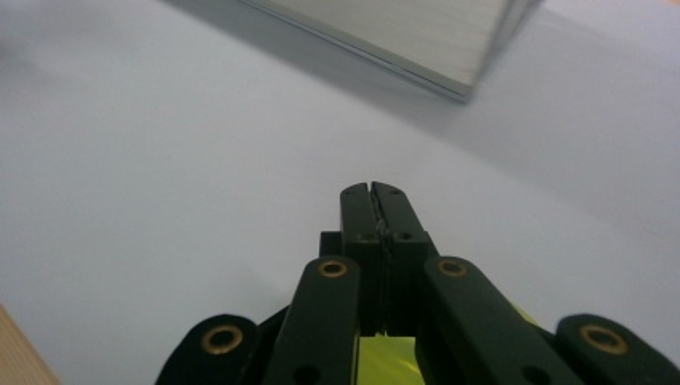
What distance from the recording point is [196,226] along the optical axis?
0.667ft

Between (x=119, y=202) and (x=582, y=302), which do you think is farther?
(x=119, y=202)

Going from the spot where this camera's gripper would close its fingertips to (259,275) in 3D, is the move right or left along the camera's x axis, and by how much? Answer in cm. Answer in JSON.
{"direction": "left", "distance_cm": 5.2}

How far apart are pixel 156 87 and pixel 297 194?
150 millimetres

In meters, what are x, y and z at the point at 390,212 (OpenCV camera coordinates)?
(0.014, 0.005, 0.094)

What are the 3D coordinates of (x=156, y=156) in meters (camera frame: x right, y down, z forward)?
(-0.121, -0.025, 0.230)

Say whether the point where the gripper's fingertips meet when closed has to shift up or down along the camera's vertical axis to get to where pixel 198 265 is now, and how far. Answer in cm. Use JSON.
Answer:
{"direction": "down", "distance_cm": 3.1}

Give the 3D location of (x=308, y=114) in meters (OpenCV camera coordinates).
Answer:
(-0.021, -0.056, 0.246)

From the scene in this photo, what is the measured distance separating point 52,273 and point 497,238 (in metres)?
0.248

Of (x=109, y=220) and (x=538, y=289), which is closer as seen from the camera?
(x=538, y=289)

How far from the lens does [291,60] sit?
27.6cm

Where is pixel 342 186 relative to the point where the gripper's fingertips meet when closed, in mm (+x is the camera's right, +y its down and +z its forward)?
(-7, -12, 102)

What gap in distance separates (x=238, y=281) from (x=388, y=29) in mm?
217

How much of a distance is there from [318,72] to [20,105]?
8.72 inches

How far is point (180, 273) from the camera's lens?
18.9cm

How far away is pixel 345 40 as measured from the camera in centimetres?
27.4

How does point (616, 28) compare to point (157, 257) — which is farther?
point (616, 28)

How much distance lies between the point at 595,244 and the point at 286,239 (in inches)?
6.73

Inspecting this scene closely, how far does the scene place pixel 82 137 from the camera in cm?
24.0

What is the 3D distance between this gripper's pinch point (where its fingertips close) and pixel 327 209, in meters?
0.095

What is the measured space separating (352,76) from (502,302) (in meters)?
0.231

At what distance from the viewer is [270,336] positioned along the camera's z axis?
0.063m

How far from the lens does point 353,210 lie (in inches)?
3.83

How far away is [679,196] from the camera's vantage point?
203 mm

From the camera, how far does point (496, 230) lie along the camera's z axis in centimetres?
19.6

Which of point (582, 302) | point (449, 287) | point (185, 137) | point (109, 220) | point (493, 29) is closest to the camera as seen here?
point (449, 287)

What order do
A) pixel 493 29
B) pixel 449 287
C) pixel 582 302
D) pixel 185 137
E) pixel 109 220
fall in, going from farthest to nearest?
pixel 493 29
pixel 185 137
pixel 109 220
pixel 582 302
pixel 449 287
